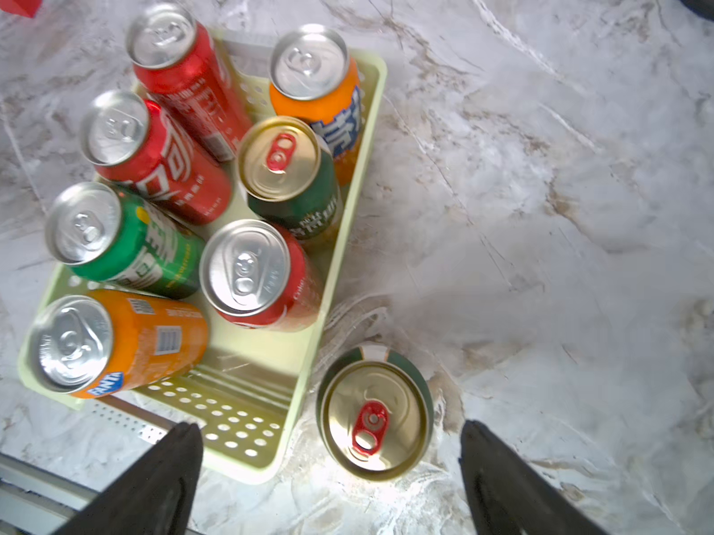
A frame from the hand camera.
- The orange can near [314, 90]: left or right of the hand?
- left
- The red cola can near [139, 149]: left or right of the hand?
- left
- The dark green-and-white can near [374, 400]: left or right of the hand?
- right
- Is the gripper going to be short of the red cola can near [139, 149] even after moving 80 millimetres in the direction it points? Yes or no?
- yes
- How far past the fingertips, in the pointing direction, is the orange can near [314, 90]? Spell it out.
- one hundred sixty millimetres
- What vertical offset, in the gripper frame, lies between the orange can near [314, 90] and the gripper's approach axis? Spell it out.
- ninety-six millimetres up
